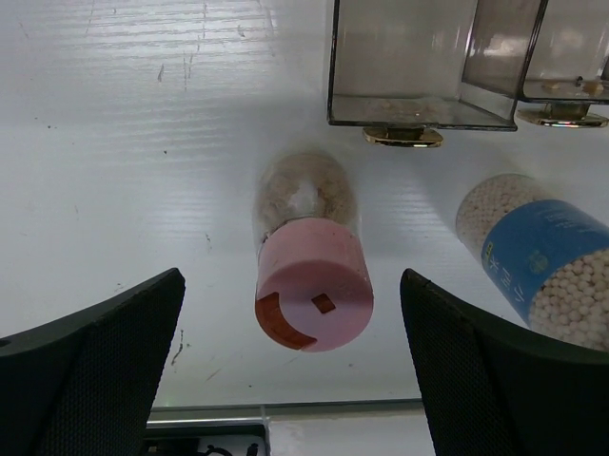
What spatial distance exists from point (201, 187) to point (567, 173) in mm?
232

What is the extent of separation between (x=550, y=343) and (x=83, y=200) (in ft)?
0.83

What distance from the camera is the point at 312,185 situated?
0.741 feet

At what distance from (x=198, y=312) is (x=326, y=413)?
15.2 centimetres

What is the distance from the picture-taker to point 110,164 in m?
0.22

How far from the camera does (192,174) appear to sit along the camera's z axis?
0.750 feet

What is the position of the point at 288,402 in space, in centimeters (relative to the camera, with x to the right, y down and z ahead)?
(-1.4, 15.1, 32.9)

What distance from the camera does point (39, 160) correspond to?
0.728 ft

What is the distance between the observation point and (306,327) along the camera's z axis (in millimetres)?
149

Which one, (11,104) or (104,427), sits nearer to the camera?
(104,427)

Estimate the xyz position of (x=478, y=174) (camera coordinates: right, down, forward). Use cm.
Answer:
(10.9, -3.6, 23.4)

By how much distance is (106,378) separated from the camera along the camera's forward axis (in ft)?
0.30

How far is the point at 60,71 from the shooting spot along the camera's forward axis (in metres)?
0.20

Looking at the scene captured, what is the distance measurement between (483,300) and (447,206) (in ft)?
0.29

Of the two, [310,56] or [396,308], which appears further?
[396,308]

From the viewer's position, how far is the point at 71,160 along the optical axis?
0.22 metres

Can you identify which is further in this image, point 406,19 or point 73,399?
point 406,19

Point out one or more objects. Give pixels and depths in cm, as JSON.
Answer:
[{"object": "blue-label bottle", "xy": [547, 266], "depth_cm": 16.6}, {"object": "pink-cap bottle", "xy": [312, 285], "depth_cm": 14.1}]
